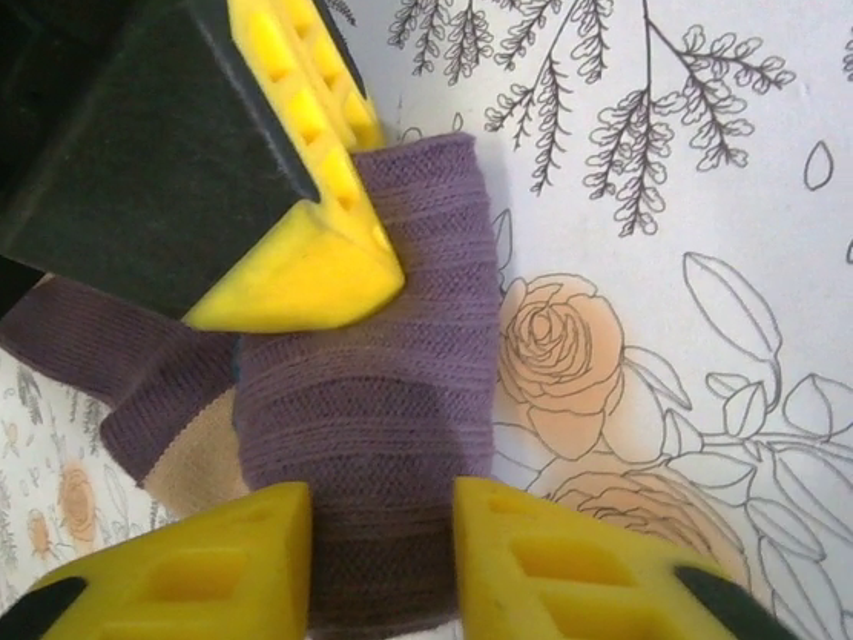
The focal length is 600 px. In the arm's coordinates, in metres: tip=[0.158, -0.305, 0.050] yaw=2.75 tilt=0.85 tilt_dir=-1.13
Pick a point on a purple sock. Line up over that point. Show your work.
Purple sock: at (378, 413)
Going straight down, the gripper lands at: (378, 509)
Offset right in the image: about 0.000 m
Offset up in the image: about 0.015 m
Image right, in the arm's axes = (cos(yaw), sin(yaw)) = (cos(2.75), sin(2.75)) = (-0.924, 0.382)
Image up, in the arm's axes = (-sin(yaw), cos(yaw)) = (-0.382, -0.924)
Move = offset right * image right + offset up * image up = 0.000 * (-0.924, 0.382) + 0.015 * (-0.382, -0.924) = (-0.006, -0.014) m
Target = tip + move = (0.158, -0.305) + (-0.006, -0.014) = (0.152, -0.319) m
Length of the move = sqrt((-0.006)^2 + (-0.014)^2) = 0.015 m
Lined up before moving (within 0.02 m)? 0.015 < 0.02, so yes
